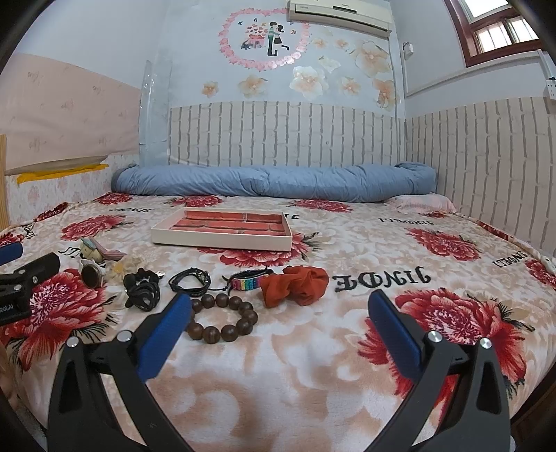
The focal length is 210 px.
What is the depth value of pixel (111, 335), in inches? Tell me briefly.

Approximately 6.7 in.

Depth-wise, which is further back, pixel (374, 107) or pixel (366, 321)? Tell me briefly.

Looks like pixel (374, 107).

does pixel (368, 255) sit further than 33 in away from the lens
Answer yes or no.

No.

